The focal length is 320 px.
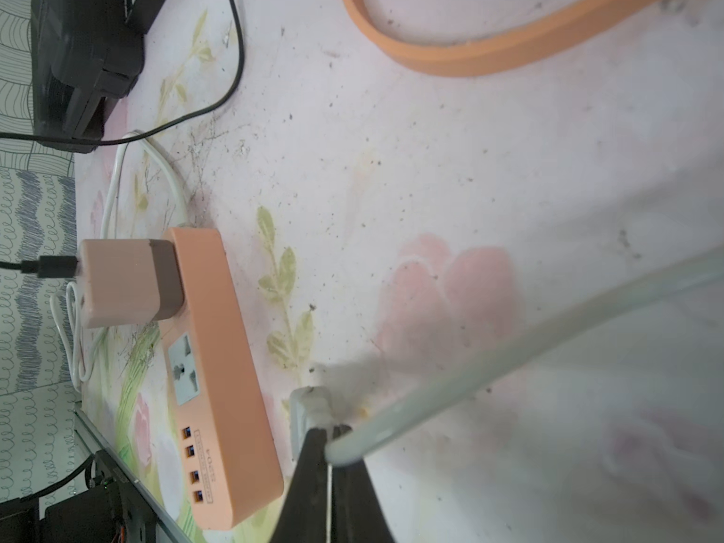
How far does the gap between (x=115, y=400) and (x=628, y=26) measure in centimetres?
51.7

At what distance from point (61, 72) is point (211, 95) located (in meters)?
0.196

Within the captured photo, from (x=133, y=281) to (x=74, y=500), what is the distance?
1.111 feet

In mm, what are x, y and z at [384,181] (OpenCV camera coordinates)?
(8, -34, 129)

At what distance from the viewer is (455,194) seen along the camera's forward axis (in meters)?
0.112

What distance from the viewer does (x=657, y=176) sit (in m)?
0.084

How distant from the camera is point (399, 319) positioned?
12.6cm

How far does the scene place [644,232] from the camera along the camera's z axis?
86mm

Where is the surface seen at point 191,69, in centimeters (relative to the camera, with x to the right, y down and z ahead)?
(-13.2, -14.6, 22.7)

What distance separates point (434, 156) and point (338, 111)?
53mm

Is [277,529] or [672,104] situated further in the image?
[672,104]

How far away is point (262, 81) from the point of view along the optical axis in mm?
174

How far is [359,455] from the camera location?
8.1 cm

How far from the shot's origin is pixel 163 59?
25.9cm

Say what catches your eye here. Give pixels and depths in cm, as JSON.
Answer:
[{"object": "beige adapter", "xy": [128, 281], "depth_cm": 15.5}, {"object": "peach-orange power strip", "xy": [220, 368], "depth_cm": 17.1}]

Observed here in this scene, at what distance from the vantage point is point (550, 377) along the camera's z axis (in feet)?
0.323

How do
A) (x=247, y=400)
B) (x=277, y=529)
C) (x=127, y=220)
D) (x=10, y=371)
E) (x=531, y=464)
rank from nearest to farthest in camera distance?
1. (x=277, y=529)
2. (x=531, y=464)
3. (x=247, y=400)
4. (x=127, y=220)
5. (x=10, y=371)

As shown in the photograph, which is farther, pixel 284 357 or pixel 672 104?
pixel 284 357
